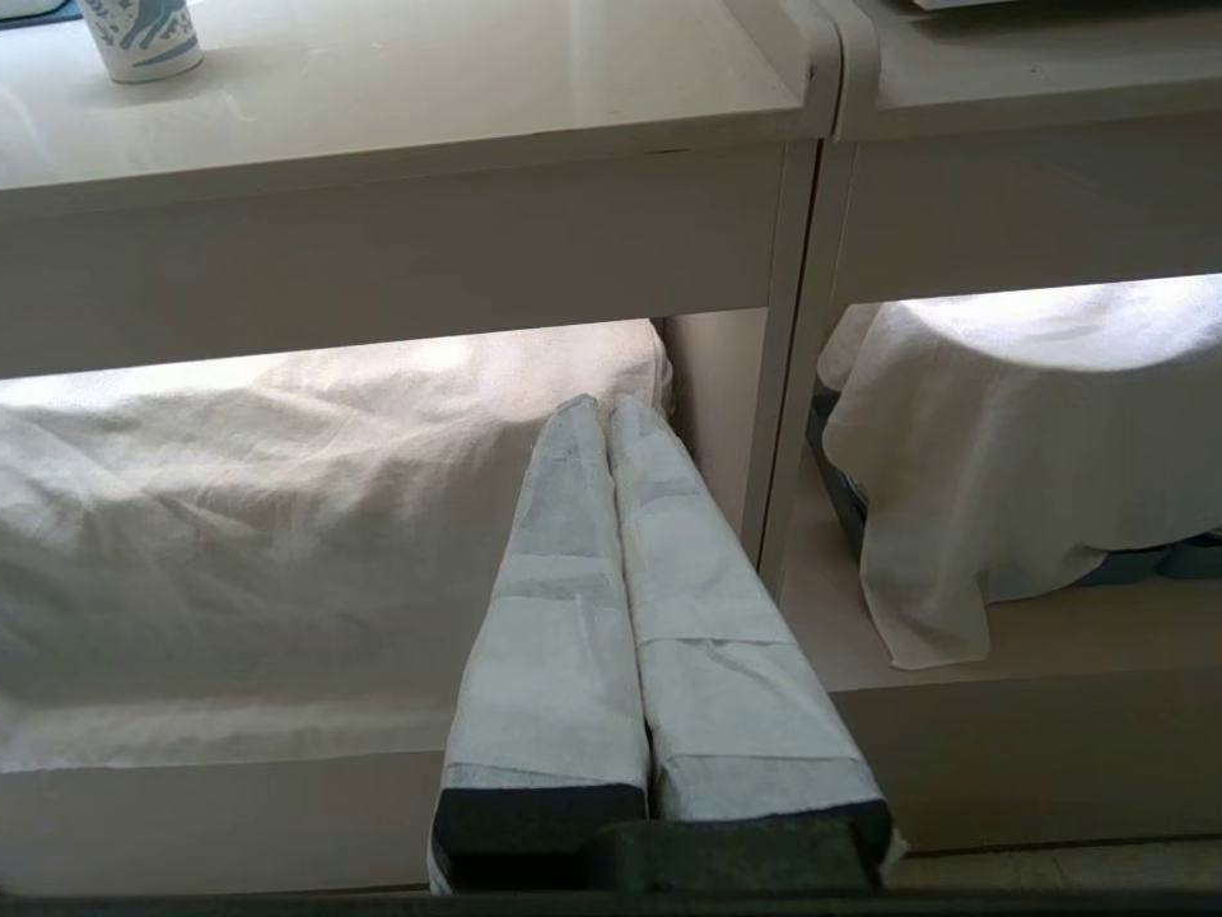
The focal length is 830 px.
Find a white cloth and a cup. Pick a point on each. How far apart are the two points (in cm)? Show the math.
White cloth: at (172, 549), depth ≈ 69.9 cm
Cup: at (133, 46), depth ≈ 44.8 cm
Difference in the image plane ≈ 31.0 cm
Depth difference = 69.9 - 44.8 = 25.1 cm
Total distance = √(difference in the image plane² + depth difference²) = √(31.0² + 25.1²) = 39.9 cm
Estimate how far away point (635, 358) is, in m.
0.692
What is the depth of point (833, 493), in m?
0.838
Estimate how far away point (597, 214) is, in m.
0.392
